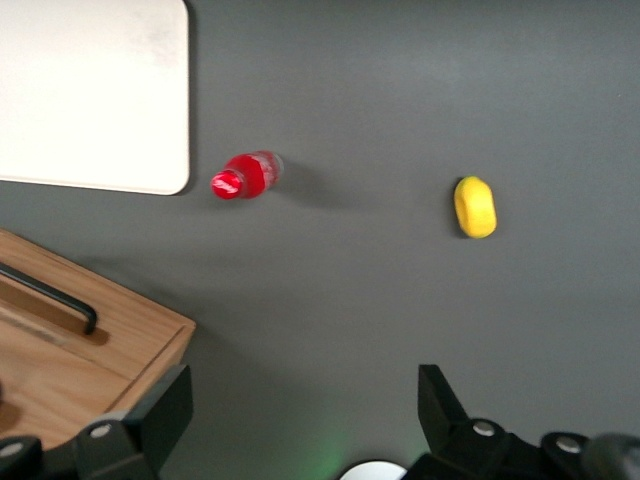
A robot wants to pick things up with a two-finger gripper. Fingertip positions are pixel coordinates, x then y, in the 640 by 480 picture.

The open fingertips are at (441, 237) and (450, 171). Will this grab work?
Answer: No

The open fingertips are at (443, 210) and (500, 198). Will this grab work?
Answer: Yes

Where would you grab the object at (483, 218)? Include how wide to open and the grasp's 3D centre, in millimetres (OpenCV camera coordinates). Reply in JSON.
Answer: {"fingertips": [[447, 209], [496, 203]], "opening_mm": 66, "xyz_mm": [200, -46, 523]}

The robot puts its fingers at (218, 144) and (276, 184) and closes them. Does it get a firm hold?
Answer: No

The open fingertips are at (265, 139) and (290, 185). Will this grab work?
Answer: No

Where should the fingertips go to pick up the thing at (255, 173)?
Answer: [[230, 156], [253, 203]]

